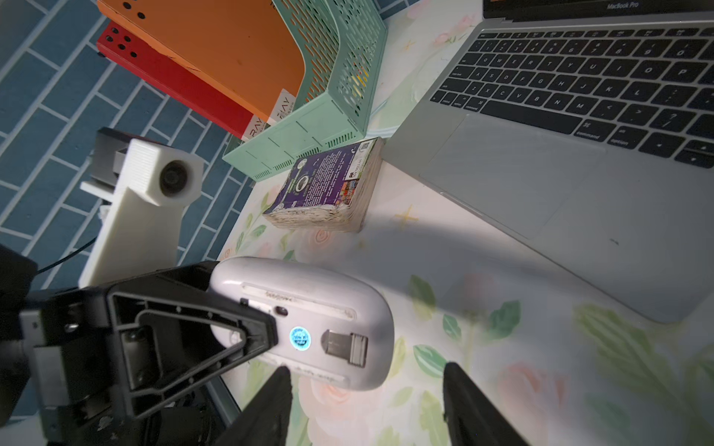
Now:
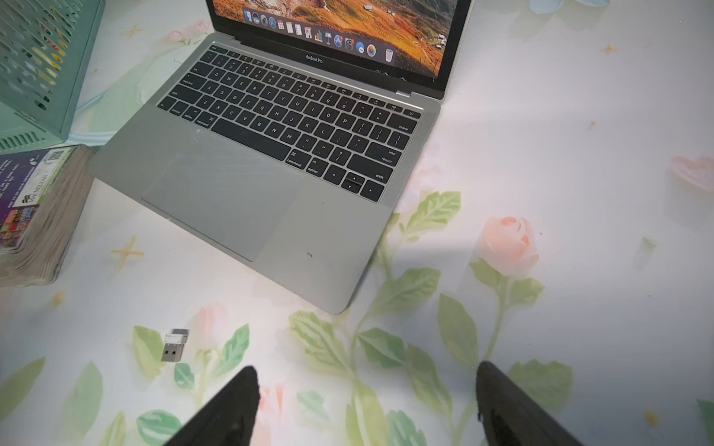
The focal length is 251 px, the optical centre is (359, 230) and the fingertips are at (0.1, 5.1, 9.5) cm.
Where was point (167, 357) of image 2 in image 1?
[437, 307]
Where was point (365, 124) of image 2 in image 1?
out of view
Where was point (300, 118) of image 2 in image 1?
[597, 83]
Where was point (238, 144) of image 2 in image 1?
[511, 122]
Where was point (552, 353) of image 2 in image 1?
out of view
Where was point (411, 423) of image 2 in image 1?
out of view
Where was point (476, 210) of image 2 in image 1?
out of view
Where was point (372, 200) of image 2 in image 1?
out of view
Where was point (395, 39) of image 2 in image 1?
out of view
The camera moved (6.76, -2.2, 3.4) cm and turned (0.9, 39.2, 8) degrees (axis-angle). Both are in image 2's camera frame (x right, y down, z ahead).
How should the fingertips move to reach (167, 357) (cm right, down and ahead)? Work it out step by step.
In image 1: (437, 307)
Lens distortion: small
Without the rotation = (437, 307) rotated by (-0.9, -39.2, -8) degrees = (269, 313)
Shift in x = 269 − 167 = 102 px
Pixels from centre = 269 − 359 = -90 px
Depth = (focal length × move right − pixels from centre × move ahead) / shift = (251 × 6.76 − (-90) × 3.4) / 102 = (1696.76 − (-306)) / 102 = 2002.76 / 102 = 19.6 cm
Right of the camera ≈ -15.1 cm
Down from the camera ≈ 9.3 cm
Offset = (right, down, depth) − fingertips = (-15.1, 9.3, 19.6) − (0.1, 5.1, 9.5) = (-15.2, 4.2, 10.1) cm
Between the fingers? no
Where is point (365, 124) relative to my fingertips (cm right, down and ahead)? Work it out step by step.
In image 1: out of view, so can't triangulate
Depth ≈ 25.1 cm
Right of the camera ≈ 0.6 cm
Down from the camera ≈ -9.9 cm
Offset = (right, down, depth) − fingertips = (0.6, -9.9, 25.1) − (0.1, 5.1, 9.5) = (0.5, -15.0, 15.6) cm
Between the fingers? no
